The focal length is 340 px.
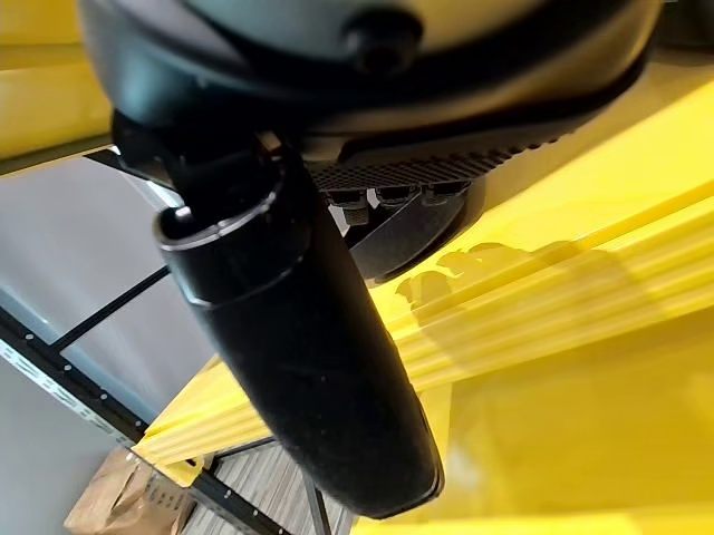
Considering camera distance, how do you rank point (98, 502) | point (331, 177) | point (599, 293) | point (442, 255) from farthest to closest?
1. point (98, 502)
2. point (442, 255)
3. point (599, 293)
4. point (331, 177)

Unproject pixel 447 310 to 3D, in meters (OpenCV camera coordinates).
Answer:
(0.052, 0.018, 0.189)

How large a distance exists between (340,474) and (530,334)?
0.454ft

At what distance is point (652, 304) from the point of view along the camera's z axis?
0.146 m

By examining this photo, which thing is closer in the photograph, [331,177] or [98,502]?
[331,177]

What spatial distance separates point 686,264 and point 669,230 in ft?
0.060

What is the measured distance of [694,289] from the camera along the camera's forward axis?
0.139 metres

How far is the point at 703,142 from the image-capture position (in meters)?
0.151

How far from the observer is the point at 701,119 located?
0.540 ft

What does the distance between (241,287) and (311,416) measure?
0.092 ft

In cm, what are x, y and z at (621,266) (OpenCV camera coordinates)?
(11.3, -0.5, 14.3)

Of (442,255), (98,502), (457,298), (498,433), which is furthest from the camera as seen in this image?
(98,502)

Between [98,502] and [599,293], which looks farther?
[98,502]

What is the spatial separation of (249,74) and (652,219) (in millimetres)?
170

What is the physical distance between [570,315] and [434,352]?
7.3 cm

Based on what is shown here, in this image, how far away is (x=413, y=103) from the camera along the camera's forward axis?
5.0cm

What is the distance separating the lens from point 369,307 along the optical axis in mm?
66

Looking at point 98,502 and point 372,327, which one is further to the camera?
point 98,502

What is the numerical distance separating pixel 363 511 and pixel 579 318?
13.8 centimetres

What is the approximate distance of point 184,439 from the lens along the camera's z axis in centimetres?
38.5

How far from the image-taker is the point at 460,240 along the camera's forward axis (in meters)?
0.251

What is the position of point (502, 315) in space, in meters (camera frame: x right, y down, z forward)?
(0.075, 0.019, 0.172)

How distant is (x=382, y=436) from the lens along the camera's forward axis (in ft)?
0.221
